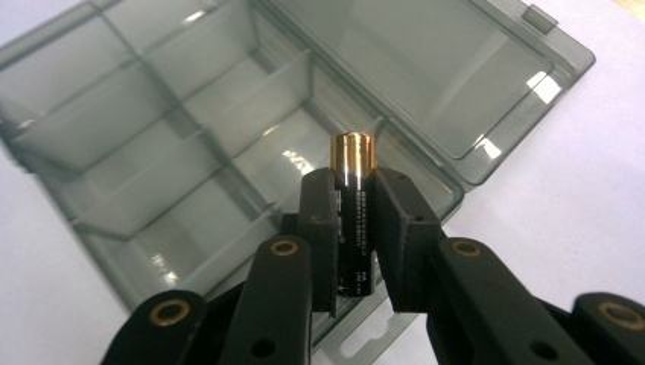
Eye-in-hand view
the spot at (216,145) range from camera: 0.16 meters
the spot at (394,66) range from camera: 0.20 meters
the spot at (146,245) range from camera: 0.17 meters
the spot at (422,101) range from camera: 0.19 meters
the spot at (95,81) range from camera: 0.20 meters
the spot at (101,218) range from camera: 0.14 meters
